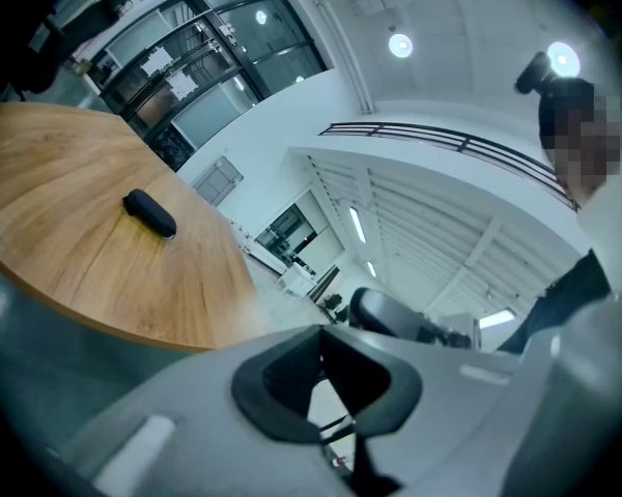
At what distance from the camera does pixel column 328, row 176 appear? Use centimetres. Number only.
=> 328.3
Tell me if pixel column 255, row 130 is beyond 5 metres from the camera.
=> no
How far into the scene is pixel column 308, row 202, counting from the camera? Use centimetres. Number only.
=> 432.4
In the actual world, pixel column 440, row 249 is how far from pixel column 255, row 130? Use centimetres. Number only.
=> 379.7
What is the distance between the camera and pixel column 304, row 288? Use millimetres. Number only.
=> 4289
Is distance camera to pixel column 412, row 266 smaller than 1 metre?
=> no
